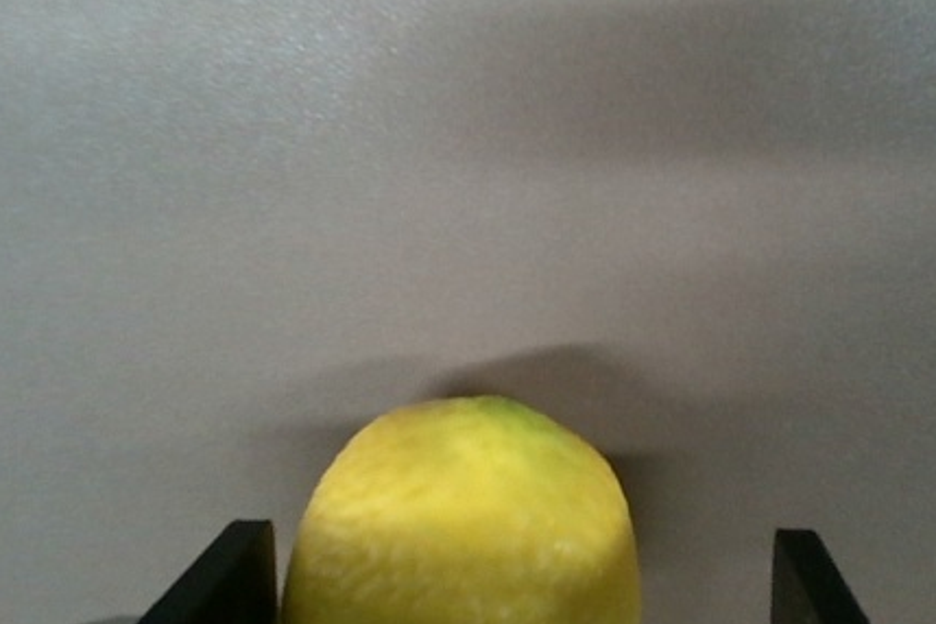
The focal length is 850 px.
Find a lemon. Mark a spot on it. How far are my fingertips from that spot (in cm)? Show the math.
Where the fingertips would meet: at (525, 569), depth ≈ 16.4 cm
Lemon: at (457, 585), depth ≈ 12.3 cm
Forward = object depth − fingertip depth = 12.3 − 16.4 = -4.1 cm
Right of the fingertips ≈ -0.7 cm
Down from the fingertips ≈ -1.3 cm
Distance = √(forward² + right² + down²) = √((-4.1)² + (-0.7)² + (-1.3)²) = 4.4 cm
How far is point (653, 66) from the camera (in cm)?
16.0
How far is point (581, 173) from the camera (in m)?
0.165
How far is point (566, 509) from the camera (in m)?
0.134
